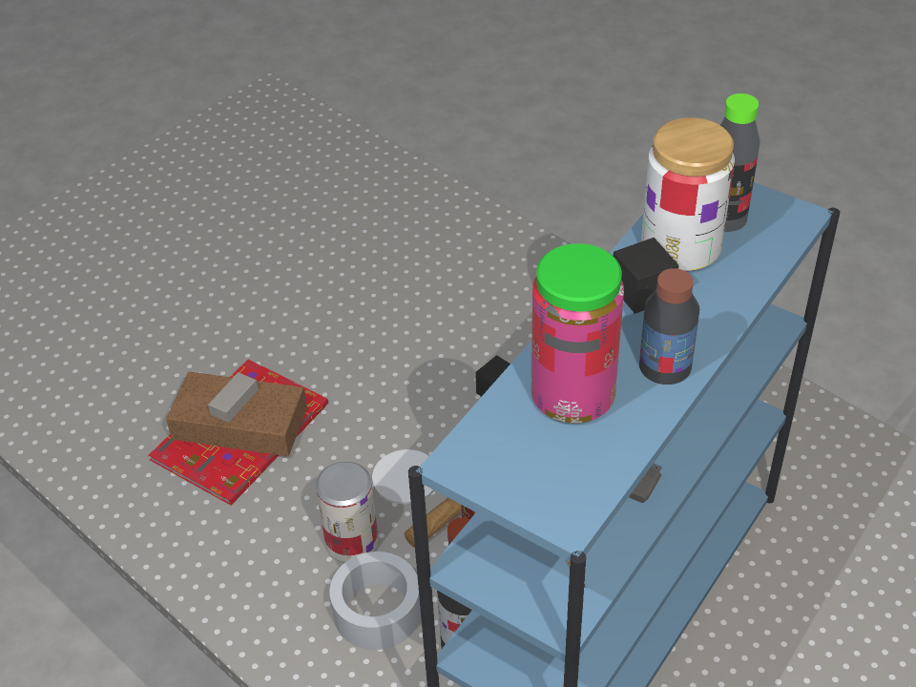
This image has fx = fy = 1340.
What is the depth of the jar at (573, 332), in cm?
109.4
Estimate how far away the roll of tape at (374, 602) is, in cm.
159.4
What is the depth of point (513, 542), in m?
1.26
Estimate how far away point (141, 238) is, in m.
2.07
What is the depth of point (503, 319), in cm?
192.3
